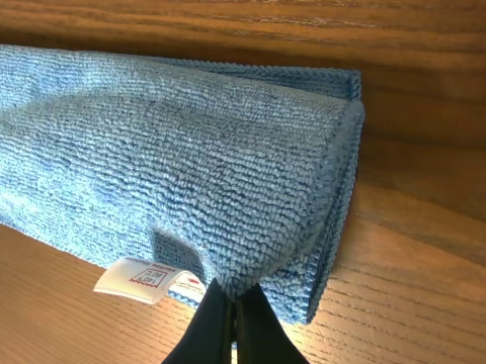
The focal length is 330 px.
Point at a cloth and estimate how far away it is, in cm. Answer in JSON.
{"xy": [173, 162], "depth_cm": 10.3}
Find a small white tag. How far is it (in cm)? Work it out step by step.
Location: (139, 279)
Edges: (146, 302), (156, 263)
Size in the image = sqrt((156 - 146)^2 + (302 - 263)^2) = 40 px
True size ≈ 1.4 cm
Distance = focal length * true size / size in the image = 330 * 1.4 / 40 = 11.5 cm
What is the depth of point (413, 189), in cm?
12.2
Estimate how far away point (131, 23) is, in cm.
16.1
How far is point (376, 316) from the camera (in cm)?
13.4
